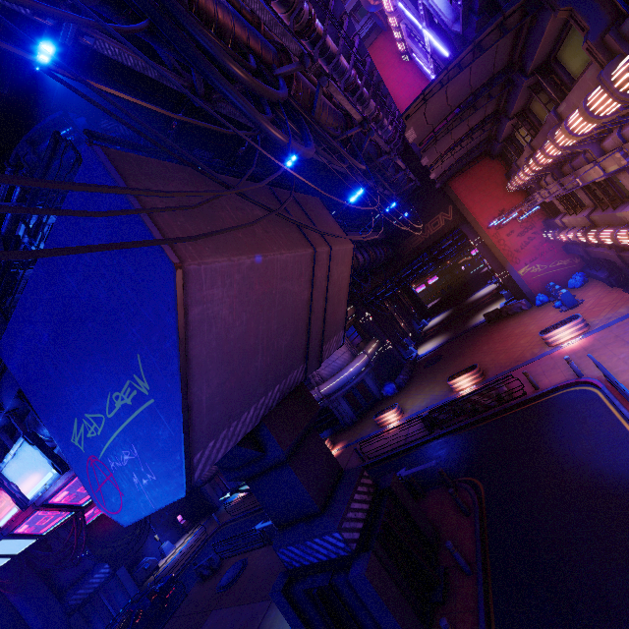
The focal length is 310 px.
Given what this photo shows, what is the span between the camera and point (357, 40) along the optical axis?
46.6 ft

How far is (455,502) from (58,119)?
77.7ft

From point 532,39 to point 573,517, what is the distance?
14.7 m

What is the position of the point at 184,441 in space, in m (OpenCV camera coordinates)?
(-2.62, 2.56, 6.34)

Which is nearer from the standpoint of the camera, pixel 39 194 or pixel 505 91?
pixel 39 194

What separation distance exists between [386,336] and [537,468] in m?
25.1

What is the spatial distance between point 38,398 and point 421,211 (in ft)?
99.3

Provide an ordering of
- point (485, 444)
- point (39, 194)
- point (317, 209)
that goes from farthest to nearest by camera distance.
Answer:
point (485, 444) → point (317, 209) → point (39, 194)

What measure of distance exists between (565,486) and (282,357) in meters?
10.1

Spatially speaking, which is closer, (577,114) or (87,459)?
(87,459)

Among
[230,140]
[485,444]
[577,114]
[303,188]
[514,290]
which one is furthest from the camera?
[303,188]

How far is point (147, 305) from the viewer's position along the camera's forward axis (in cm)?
582

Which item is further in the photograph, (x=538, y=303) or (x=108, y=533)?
(x=108, y=533)

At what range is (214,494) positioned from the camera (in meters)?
33.0

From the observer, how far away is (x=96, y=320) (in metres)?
6.59

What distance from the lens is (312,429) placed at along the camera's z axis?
11.2 m

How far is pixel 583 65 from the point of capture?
10.0m

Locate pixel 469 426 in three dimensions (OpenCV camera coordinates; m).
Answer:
(8.30, 5.98, 16.86)

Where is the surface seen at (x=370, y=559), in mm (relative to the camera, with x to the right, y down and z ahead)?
(1520, 6713, 8609)

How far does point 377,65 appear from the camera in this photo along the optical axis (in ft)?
88.1

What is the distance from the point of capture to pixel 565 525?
9133 mm

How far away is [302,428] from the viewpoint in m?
10.3

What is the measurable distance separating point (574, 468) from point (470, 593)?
5377 millimetres
